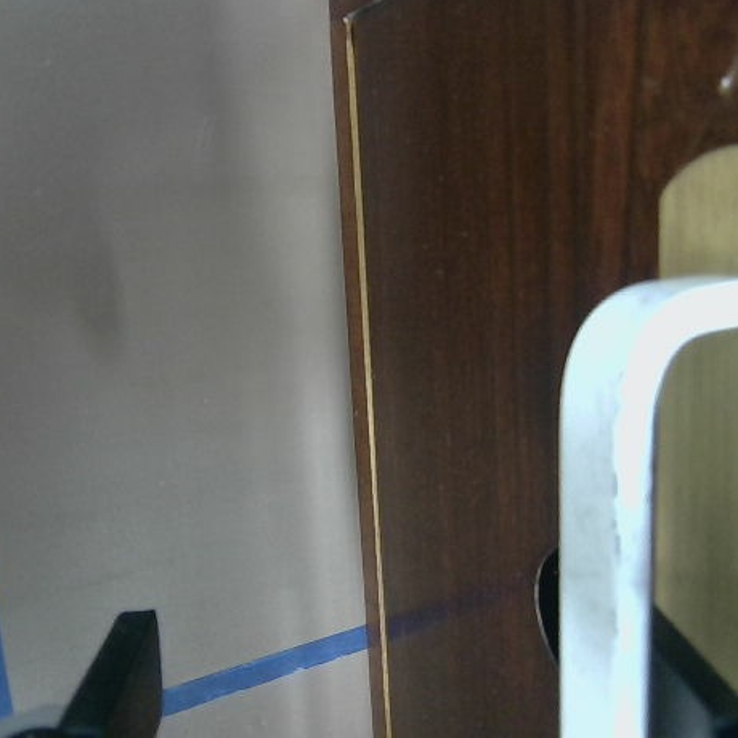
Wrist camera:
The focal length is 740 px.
Do we move right or left to line up with the pale metal handle at pixel (632, 498)?
Right.
Depth reading at the pale metal handle at pixel (632, 498)?
About 111 mm.
